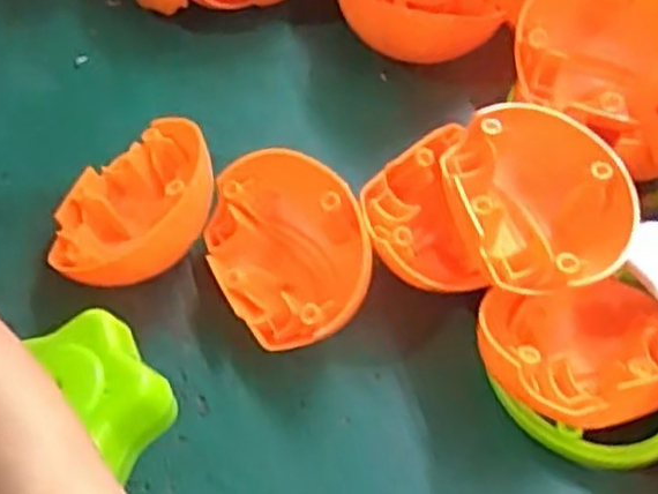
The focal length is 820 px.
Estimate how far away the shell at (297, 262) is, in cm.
37.1
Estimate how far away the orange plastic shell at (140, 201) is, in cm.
37.8
